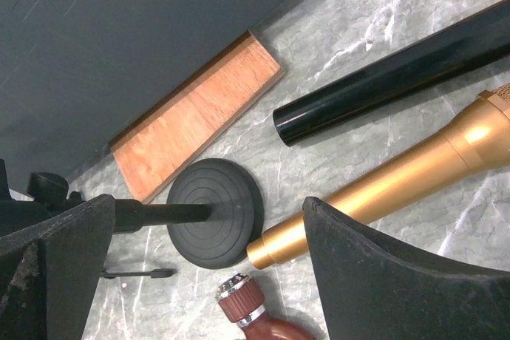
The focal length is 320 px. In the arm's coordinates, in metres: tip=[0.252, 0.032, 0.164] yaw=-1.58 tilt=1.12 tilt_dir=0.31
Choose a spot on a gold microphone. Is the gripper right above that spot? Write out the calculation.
Gold microphone: pixel (478, 144)
Where the gripper would land: (310, 206)
Offset right in the image: about 0.116 m
Offset up in the image: about 0.035 m
Image right, in the arm's axes = (cos(yaw), sin(yaw)) = (cos(-1.58), sin(-1.58)) = (-0.009, -1.000)
Image up, in the arm's axes = (-sin(yaw), cos(yaw)) = (1.000, -0.009)
Move = offset right * image right + offset up * image up = 0.116 * (-0.009, -1.000) + 0.035 * (1.000, -0.009) = (0.034, -0.116) m
New position = tip + move = (0.252, 0.032) + (0.034, -0.116) = (0.286, -0.084) m
Length of the move = sqrt(0.034^2 + (-0.116)^2) = 0.121 m
Lined up (within 0.02 m)? 0.121 >= 0.02, so no
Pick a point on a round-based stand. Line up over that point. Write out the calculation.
Round-based stand: pixel (215, 184)
Where the gripper would land: (310, 206)
Offset right in the image: about -0.086 m
Offset up in the image: about 0.021 m
Image right, in the arm's axes = (cos(yaw), sin(yaw)) = (cos(-1.58), sin(-1.58)) = (-0.009, -1.000)
Image up, in the arm's axes = (-sin(yaw), cos(yaw)) = (1.000, -0.009)
Move = offset right * image right + offset up * image up = -0.086 * (-0.009, -1.000) + 0.021 * (1.000, -0.009) = (0.022, 0.086) m
New position = tip + move = (0.252, 0.032) + (0.022, 0.086) = (0.274, 0.118) m
Length of the move = sqrt(0.022^2 + 0.086^2) = 0.089 m
Lined up before the move (within 0.02 m)? 0.089 >= 0.02, so no
